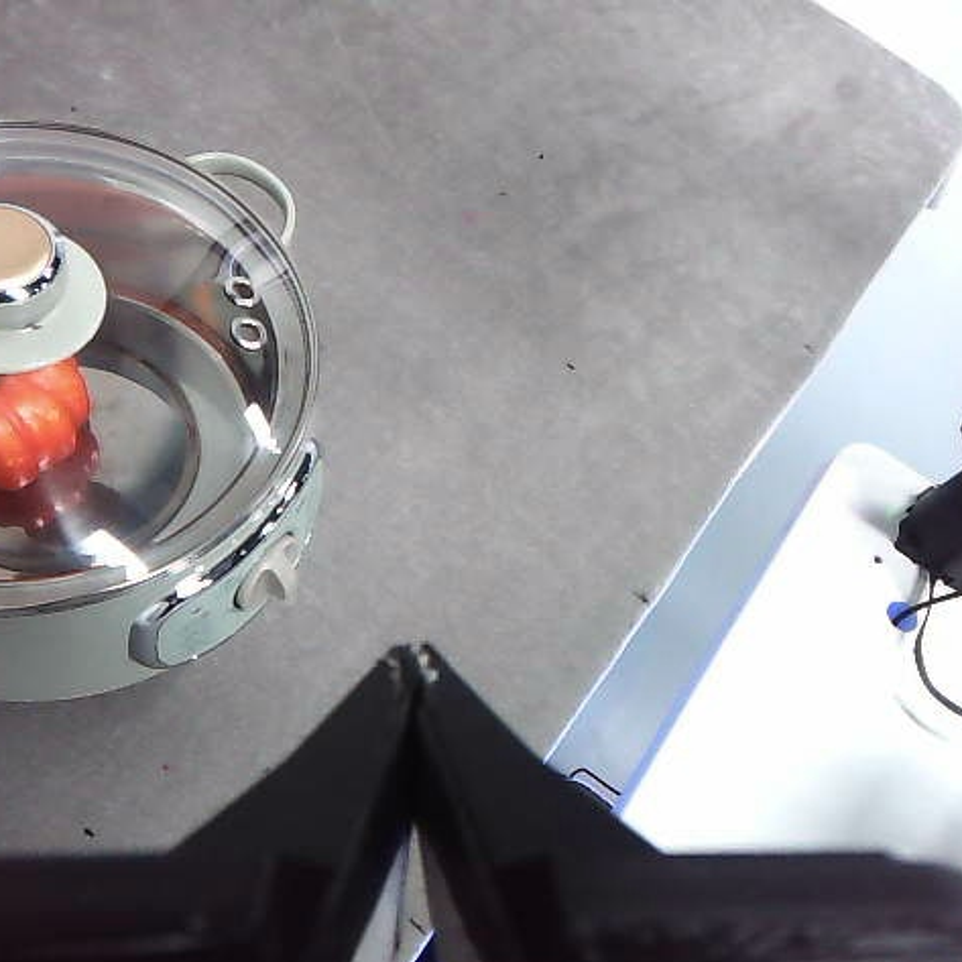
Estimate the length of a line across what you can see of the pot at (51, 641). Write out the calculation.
Real span ~ 26.5 cm
Edge pixels: (35, 123), (35, 700)
Span in the image = 700 - 123 = 577 px
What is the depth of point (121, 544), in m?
0.47
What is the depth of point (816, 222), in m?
0.70
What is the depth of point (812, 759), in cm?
57.6
